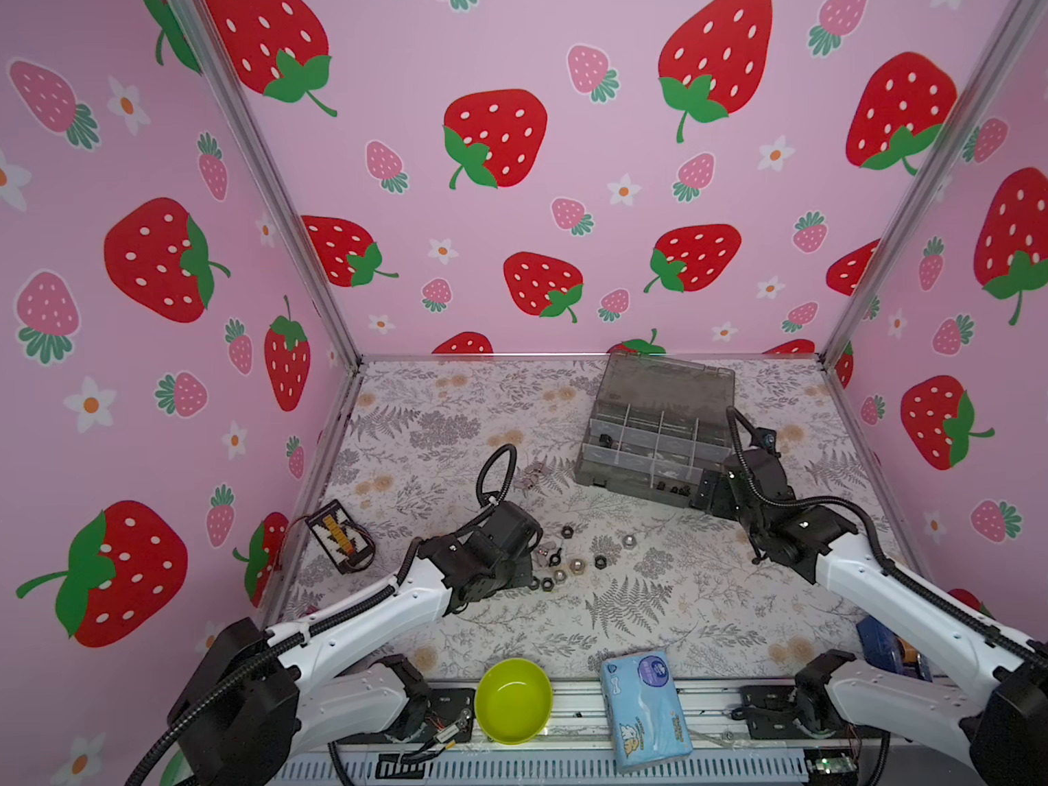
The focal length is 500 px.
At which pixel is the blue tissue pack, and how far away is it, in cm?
(646, 719), 69.2 cm
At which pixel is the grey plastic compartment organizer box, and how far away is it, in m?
(664, 412), 1.149 m
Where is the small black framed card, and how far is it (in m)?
(337, 533), 0.926 m
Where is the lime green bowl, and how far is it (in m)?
(514, 698), 0.763 m
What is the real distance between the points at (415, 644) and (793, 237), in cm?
105.0
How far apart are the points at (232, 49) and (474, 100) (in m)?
0.37
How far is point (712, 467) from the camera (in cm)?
77.7
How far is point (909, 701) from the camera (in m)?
0.54
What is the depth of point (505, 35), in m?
0.77
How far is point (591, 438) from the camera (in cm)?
107.2
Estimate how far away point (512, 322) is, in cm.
118.1
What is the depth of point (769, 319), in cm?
118.6
